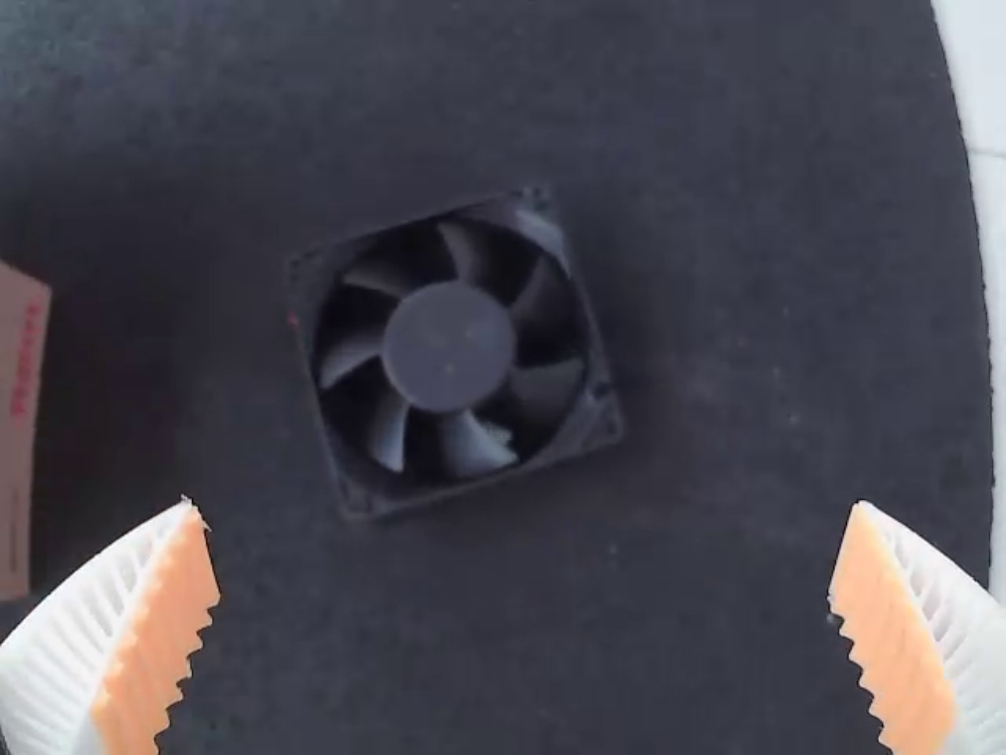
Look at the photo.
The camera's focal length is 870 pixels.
spatial distance the box at (22, 294) to the cooling fan at (459, 373)	0.171 m.
the cooling fan at (459, 373) width (real)	0.092 m.
